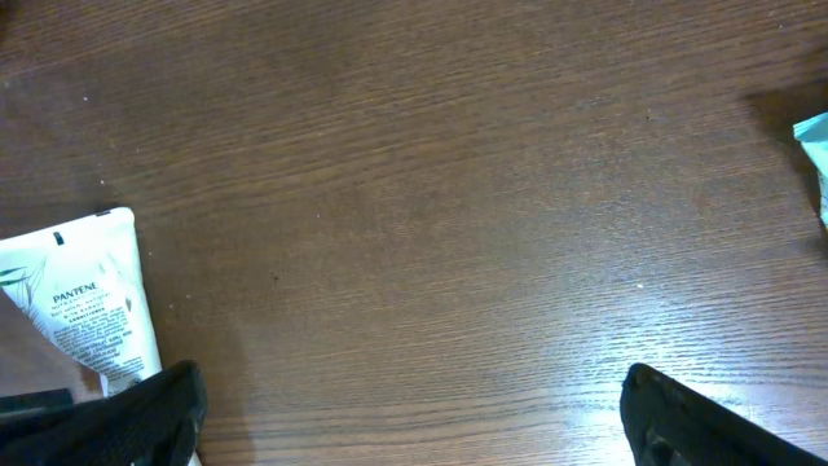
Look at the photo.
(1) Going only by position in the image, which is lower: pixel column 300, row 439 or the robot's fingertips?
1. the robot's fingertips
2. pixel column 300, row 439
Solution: 2
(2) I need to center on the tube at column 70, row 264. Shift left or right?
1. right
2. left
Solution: 2
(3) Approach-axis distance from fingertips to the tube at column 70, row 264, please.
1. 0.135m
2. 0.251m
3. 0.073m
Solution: 1
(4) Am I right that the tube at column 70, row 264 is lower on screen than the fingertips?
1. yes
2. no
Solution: 2
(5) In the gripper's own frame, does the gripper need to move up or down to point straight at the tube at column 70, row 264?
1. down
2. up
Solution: 1
